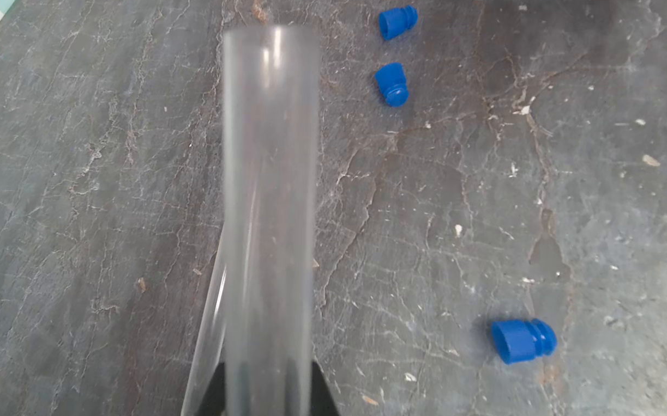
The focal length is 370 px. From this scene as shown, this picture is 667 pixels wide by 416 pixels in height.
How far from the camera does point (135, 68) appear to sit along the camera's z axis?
10.64 inches

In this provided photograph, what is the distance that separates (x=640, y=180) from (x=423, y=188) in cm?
9.2

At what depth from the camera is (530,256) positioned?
194 mm

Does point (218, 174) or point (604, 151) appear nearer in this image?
point (604, 151)

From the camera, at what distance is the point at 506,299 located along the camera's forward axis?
191 mm

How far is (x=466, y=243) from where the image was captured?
0.654ft

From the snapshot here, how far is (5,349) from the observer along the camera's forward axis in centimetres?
21.8

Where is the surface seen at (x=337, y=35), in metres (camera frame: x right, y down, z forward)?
(0.001, -0.111, 0.247)

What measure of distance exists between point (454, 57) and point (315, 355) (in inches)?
6.97

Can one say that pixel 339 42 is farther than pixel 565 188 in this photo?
Yes

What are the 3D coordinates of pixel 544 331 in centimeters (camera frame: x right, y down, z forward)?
(8.4, 4.7, 17.5)

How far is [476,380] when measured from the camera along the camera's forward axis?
7.22 inches

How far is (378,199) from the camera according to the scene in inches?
8.31

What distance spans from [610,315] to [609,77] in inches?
4.42

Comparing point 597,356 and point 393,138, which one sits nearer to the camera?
point 597,356

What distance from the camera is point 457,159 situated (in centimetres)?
21.1

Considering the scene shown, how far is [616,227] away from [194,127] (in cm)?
23.7
